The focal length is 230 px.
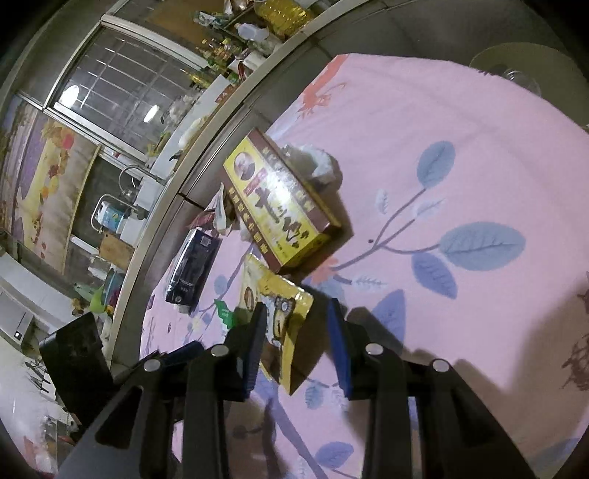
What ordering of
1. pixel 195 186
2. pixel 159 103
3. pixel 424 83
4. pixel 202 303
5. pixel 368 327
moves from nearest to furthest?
pixel 368 327
pixel 424 83
pixel 202 303
pixel 195 186
pixel 159 103

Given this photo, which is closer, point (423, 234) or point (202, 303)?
point (423, 234)

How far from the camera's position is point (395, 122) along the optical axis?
163 millimetres

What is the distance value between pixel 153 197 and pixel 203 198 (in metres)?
0.615

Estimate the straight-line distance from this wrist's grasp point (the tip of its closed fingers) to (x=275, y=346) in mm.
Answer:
43

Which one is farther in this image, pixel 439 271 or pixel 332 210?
pixel 332 210

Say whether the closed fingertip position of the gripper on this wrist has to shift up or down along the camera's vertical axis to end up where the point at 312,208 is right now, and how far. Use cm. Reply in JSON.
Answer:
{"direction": "up", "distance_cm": 6.6}

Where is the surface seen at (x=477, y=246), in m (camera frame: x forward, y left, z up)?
(0.090, -0.094, 0.002)

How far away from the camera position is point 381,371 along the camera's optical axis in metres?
0.067

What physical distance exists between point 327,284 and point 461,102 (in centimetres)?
18.0

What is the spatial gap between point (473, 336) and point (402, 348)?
3.9 cm

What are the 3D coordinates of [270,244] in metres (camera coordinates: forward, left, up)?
(0.174, 0.020, 0.005)

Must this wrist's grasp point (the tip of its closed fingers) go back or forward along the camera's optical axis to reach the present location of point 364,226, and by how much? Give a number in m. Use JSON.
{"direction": "forward", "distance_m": 0.024}

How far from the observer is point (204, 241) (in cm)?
33.3

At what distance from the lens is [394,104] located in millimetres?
171

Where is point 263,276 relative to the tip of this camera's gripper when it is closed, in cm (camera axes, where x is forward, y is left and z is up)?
(4.7, 2.7, 1.6)

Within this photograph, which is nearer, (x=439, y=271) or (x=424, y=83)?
(x=439, y=271)

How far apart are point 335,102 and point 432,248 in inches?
10.10

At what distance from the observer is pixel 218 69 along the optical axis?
875mm

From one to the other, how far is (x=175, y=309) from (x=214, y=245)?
197 mm

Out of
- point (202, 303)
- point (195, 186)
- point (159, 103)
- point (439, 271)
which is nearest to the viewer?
point (439, 271)

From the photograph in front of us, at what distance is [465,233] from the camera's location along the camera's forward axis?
0.097 metres

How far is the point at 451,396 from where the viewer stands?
0.052m

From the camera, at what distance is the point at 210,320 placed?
0.276m

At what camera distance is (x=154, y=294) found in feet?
2.444

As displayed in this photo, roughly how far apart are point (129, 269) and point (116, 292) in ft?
1.722

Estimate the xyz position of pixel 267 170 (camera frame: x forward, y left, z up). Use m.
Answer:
(0.177, 0.024, 0.066)
